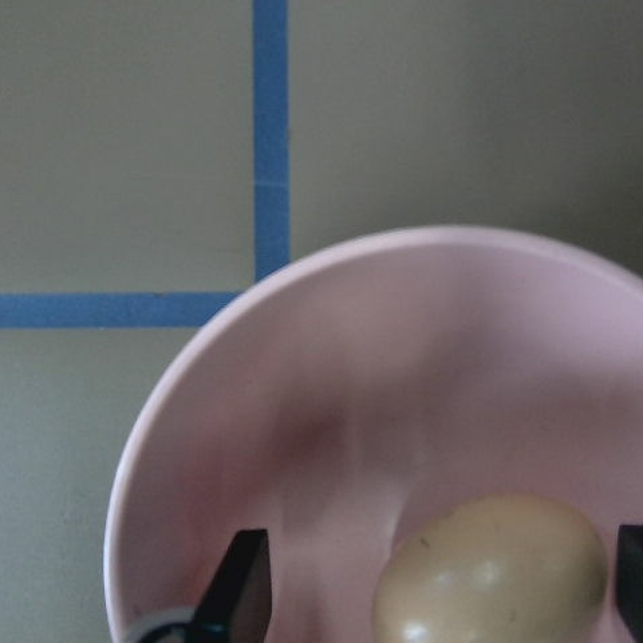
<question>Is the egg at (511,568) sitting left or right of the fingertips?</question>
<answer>Pretty sure it's right.</answer>
